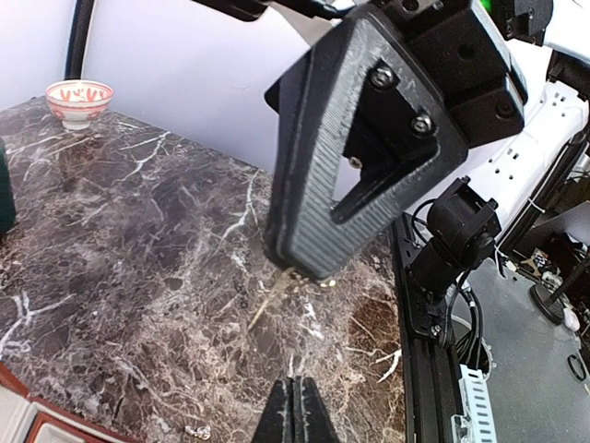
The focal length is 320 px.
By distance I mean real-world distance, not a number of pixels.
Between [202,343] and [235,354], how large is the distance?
2.8cm

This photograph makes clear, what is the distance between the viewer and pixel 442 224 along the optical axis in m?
0.335

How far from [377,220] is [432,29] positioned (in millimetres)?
66

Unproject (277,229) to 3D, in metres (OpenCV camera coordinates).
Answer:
(-0.002, 0.002, 0.080)

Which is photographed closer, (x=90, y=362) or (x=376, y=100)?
(x=376, y=100)

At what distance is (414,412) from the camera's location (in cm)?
24.7

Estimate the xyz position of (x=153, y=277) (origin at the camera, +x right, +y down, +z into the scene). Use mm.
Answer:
(-122, 50, 269)

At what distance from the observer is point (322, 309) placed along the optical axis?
315 millimetres

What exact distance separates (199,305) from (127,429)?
12.7 centimetres

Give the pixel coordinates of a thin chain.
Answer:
(265, 304)

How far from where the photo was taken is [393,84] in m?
0.088

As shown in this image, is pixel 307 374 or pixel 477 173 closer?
pixel 307 374

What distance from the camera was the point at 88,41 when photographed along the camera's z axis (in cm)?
52.0

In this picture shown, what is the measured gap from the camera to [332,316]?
0.313 metres

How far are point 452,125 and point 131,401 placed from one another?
241mm

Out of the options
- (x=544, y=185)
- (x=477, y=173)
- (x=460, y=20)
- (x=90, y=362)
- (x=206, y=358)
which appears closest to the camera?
(x=460, y=20)

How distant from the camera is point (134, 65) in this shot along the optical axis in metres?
0.534

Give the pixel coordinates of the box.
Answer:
(78,435)

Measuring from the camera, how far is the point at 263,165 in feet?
1.944
